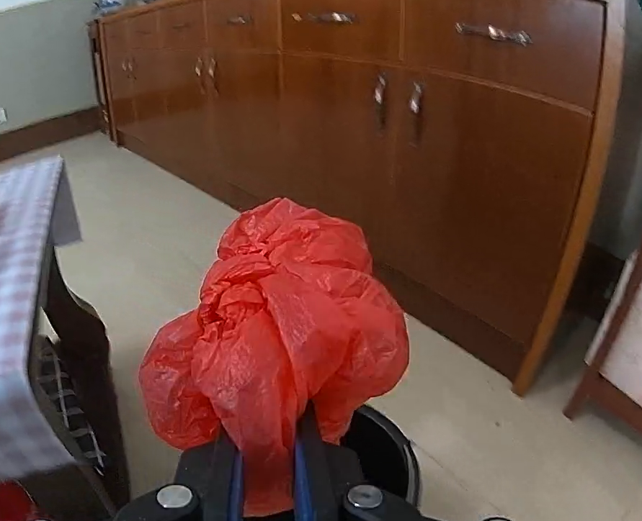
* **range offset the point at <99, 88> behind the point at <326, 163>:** 51.0 in
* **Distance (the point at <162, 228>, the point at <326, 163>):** 25.4 in
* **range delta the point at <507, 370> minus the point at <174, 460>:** 7.3 in
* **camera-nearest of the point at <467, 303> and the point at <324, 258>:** the point at <324, 258>
